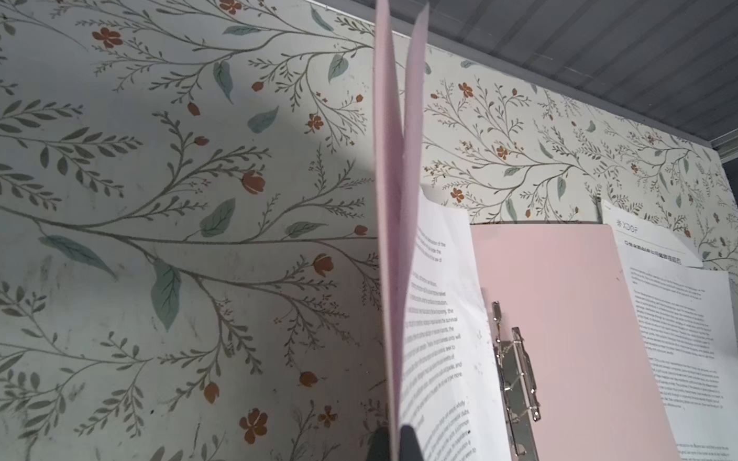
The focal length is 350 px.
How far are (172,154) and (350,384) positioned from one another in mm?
188

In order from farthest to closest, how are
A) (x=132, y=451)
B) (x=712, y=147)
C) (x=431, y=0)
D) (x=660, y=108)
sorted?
(x=712, y=147)
(x=660, y=108)
(x=431, y=0)
(x=132, y=451)

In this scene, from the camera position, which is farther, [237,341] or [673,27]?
[673,27]

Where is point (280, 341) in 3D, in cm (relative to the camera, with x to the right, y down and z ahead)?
(-5.7, 6.9, 23.4)

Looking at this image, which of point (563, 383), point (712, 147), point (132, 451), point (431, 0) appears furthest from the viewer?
point (712, 147)

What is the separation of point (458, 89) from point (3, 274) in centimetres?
38.1

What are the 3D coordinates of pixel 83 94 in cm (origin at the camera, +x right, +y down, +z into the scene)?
(-17.8, -7.9, 23.8)

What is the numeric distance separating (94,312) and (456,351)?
7.90 inches

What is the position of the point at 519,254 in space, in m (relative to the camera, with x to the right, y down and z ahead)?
(0.150, 0.023, 0.339)

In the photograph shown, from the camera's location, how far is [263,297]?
0.239m

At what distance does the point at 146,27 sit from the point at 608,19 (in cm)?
48.9

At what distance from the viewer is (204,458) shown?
0.655 feet

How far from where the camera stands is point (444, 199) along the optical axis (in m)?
0.328

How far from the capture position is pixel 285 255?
254mm

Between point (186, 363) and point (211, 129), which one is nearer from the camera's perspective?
point (186, 363)

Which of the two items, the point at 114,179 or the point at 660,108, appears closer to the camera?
the point at 114,179

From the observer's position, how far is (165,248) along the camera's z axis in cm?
22.7

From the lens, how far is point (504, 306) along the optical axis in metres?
0.306

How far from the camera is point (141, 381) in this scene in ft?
0.659

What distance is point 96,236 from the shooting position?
0.708ft

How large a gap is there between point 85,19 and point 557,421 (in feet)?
1.497

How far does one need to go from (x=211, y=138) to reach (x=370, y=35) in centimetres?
19.0

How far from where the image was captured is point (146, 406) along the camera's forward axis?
0.198 meters
